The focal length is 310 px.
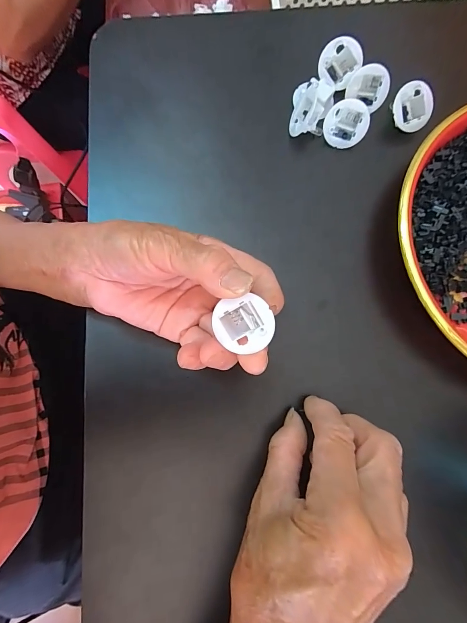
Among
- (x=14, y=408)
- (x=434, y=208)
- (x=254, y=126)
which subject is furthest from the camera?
(x=254, y=126)

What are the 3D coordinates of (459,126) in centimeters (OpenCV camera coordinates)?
(16.4, -13.4, 22.7)

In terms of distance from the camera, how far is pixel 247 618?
14.1 centimetres

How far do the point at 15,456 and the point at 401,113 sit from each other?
465mm

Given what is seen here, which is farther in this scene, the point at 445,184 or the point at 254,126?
the point at 254,126

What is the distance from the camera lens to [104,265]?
178 millimetres

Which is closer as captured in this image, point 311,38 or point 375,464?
point 375,464

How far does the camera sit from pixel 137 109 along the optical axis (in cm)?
38.2

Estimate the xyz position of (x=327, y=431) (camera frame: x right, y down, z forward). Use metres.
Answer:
(0.050, 0.064, 0.168)

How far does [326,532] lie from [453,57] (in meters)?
0.407

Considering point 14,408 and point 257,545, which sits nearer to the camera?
point 257,545

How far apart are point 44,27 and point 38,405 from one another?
57.7 cm

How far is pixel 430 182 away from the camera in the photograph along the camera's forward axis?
0.222m

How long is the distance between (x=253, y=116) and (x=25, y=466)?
0.476 m

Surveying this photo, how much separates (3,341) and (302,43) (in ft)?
1.405

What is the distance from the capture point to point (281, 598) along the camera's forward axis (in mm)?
135

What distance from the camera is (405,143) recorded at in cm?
25.7

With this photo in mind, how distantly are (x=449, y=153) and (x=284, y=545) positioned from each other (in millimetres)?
270

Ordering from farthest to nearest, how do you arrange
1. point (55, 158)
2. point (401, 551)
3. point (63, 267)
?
1. point (55, 158)
2. point (63, 267)
3. point (401, 551)

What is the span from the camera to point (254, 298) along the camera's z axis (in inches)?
6.26

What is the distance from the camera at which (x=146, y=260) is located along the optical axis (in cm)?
16.7

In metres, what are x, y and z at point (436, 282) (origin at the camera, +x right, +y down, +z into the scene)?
(0.142, -0.020, 0.220)

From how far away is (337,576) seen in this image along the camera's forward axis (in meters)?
0.129
